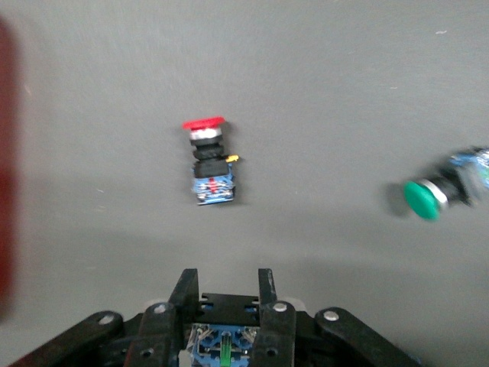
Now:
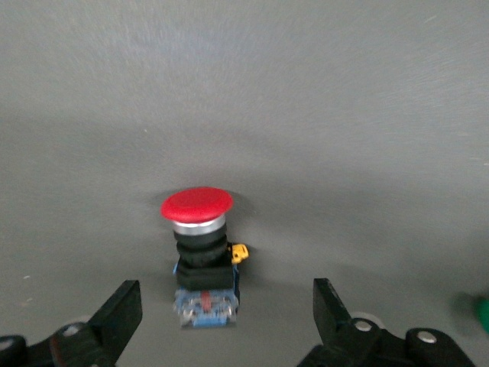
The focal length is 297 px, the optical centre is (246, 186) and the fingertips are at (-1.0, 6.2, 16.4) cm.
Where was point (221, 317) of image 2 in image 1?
[223, 196]
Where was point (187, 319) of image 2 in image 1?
[202, 198]
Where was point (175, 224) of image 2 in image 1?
[190, 134]
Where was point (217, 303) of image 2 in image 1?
[220, 186]
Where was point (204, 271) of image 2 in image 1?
[209, 163]
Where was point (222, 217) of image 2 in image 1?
[219, 130]
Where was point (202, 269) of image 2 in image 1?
[208, 161]
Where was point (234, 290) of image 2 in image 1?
[229, 177]
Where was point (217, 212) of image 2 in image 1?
[214, 124]
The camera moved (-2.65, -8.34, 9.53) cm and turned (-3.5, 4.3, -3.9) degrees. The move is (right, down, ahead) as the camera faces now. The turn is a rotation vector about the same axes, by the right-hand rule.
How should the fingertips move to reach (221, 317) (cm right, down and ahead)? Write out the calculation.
In image 1: (223, 196)
Lens distortion: small
Corrected for the turn = (223, 196) rotated by (3.5, -4.3, 3.9) degrees = (200, 175)
Disparity in y = 175 − 317 = -142 px
Pixels from centre = 175 − 186 = -11 px
Depth = (focal length × move down − pixels from centre × move ahead) ÷ disparity = (297 × (-8.34) − (-11) × 9.53) ÷ (-142) = (-2476.98 − (-104.83)) ÷ (-142) = -2372.15 ÷ (-142) = 16.7 cm
Right of the camera = (x − centre x) × depth ÷ focal length = (221 − 246) × 16.7 ÷ 297 = -1.4 cm
Down from the camera = (y − centre y) × depth ÷ focal length = (317 − 186) × 16.7 ÷ 297 = 7.4 cm
From the fingertips = (right, down, depth) − fingertips = (-1.4, 7.4, 16.7) − (-1.0, 6.2, 16.4) = (-0.4, 1.2, 0.3) cm
If I closed now, would that point be between the fingertips? maybe
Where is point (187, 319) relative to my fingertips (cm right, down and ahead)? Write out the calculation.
In image 1: (202, 198)
Lens distortion: small
Corrected for the turn = (202, 198) rotated by (3.5, -4.3, 3.9) degrees = (179, 176)
Disparity in y = 176 − 319 = -143 px
Pixels from centre = 176 − 186 = -10 px
Depth = (focal length × move down − pixels from centre × move ahead) ÷ disparity = (297 × (-8.34) − (-10) × 9.53) ÷ (-143) = (-2476.98 − (-95.3)) ÷ (-143) = -2381.68 ÷ (-143) = 16.7 cm
Right of the camera = (x − centre x) × depth ÷ focal length = (187 − 246) × 16.7 ÷ 297 = -3.3 cm
Down from the camera = (y − centre y) × depth ÷ focal length = (319 − 186) × 16.7 ÷ 297 = 7.5 cm
From the fingertips = (right, down, depth) − fingertips = (-3.3, 7.5, 16.7) − (-1.0, 6.2, 16.4) = (-2.3, 1.3, 0.3) cm
If I closed now, would that point be between the fingertips? maybe
